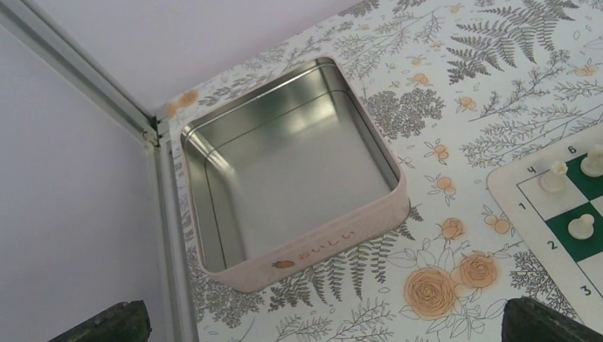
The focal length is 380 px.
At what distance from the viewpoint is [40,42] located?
42.1 centimetres

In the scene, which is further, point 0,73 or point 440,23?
point 440,23

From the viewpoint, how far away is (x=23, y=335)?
0.855 feet

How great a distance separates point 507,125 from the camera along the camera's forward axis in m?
0.341

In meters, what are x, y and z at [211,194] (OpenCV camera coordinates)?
(-0.097, 0.026, 0.412)

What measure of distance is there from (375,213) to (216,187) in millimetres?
199

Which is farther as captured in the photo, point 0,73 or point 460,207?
point 0,73

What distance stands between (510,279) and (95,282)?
1.147ft

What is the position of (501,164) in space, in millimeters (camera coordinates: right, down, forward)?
(175, -6, 324)

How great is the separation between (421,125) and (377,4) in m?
0.208

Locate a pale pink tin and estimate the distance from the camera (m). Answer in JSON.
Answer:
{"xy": [320, 247], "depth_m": 0.313}

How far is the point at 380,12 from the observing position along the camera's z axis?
0.482 m

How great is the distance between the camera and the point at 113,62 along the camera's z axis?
0.491 metres

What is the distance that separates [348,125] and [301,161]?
6.4 cm

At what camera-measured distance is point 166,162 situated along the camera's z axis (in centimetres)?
50.6

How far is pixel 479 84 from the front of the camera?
1.232ft

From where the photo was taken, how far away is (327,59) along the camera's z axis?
0.388 metres

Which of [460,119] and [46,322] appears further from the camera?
[460,119]
